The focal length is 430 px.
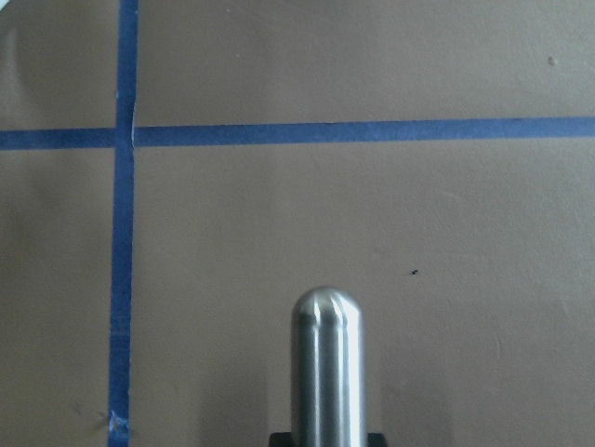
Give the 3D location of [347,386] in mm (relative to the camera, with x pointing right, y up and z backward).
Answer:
(20, -67, -179)

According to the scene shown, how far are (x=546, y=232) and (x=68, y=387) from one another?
23.1 centimetres

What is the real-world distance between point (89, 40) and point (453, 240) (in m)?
0.20

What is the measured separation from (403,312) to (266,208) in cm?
7.9

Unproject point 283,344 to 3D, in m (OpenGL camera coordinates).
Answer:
(-0.007, -0.053, -0.196)

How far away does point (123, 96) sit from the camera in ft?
0.69

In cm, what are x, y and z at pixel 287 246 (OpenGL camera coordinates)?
(-0.5, -0.9, -20.1)

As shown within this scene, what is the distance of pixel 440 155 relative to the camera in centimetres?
20.3

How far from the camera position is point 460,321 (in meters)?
0.20

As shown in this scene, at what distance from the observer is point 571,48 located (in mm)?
206

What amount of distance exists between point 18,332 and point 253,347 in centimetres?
11.0

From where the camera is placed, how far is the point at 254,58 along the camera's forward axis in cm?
21.0

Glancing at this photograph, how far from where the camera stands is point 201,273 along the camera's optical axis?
201 mm

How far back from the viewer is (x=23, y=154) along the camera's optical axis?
0.21 metres

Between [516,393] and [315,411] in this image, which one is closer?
[315,411]

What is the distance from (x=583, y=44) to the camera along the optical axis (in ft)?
0.68

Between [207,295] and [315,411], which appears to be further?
[207,295]

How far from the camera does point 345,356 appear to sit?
184 millimetres

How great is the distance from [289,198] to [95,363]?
0.385 feet

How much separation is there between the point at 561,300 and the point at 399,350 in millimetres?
77

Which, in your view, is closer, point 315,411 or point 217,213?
point 315,411
